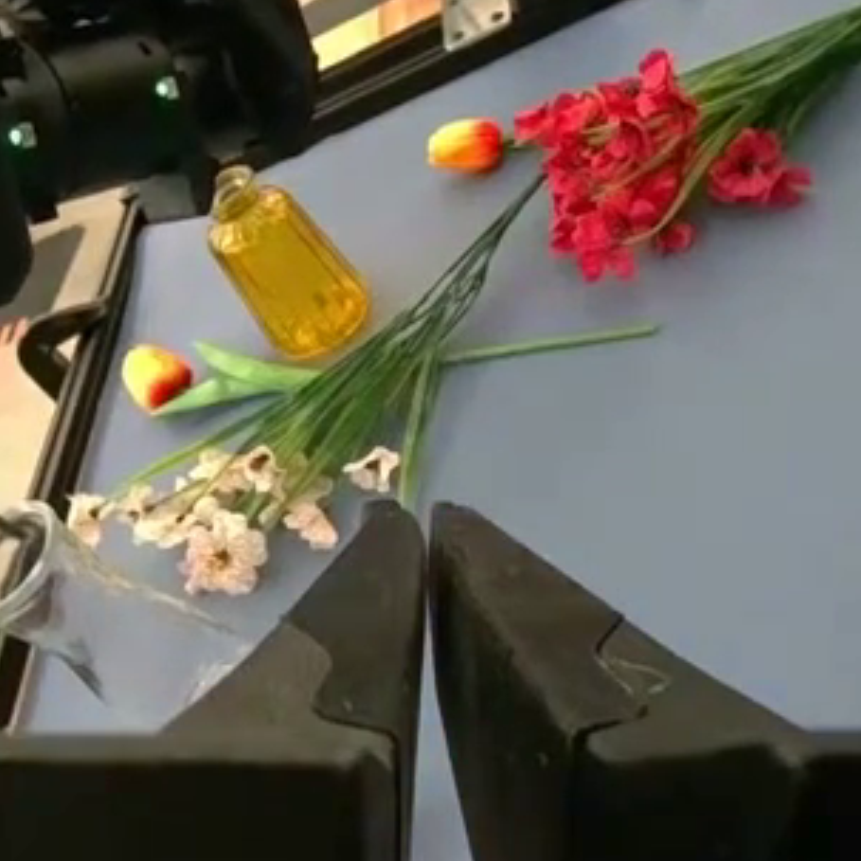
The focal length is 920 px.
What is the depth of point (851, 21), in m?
0.450
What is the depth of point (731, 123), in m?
0.429
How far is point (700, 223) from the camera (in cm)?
44.8
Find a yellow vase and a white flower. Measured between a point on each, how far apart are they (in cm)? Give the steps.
Yellow vase: pixel (291, 274), depth ~ 50.3 cm
White flower: pixel (373, 467), depth ~ 44.8 cm
Gap in the image plane ~ 10.9 cm
Depth gap = 50.3 - 44.8 = 5.5 cm
Straight-line distance = sqrt(gap in the image plane**2 + depth gap**2) = sqrt(10.9**2 + 5.5**2) = 12.2 cm
